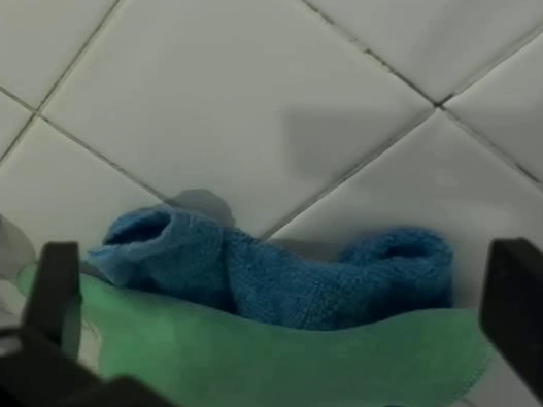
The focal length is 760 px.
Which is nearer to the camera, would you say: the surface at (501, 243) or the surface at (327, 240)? the surface at (501, 243)
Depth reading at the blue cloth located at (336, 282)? 11.9in
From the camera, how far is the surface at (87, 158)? 12.4in
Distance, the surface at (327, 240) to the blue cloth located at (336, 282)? 1.2in
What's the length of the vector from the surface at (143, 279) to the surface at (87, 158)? 2.3in
